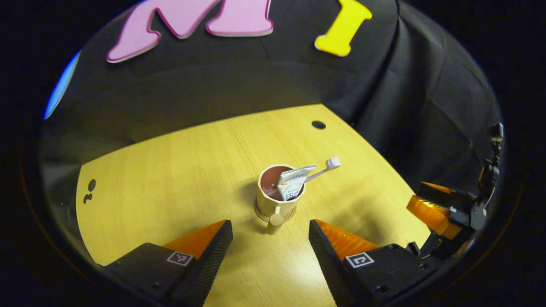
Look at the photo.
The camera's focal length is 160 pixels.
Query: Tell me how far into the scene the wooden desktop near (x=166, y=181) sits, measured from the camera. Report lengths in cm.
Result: From where the picture was taken, the wooden desktop near (x=166, y=181) is about 29 cm away.
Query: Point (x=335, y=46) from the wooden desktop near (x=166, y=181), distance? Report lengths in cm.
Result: The straight-line distance between point (x=335, y=46) and the wooden desktop near (x=166, y=181) is 57 cm.
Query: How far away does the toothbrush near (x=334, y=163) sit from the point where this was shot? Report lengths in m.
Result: The distance between the lens and the toothbrush near (x=334, y=163) is 0.18 m.
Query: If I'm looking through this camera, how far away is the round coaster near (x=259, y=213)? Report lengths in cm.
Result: The depth of the round coaster near (x=259, y=213) is 28 cm.
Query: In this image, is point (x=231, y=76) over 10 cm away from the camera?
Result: yes
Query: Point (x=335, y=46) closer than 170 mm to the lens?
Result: no
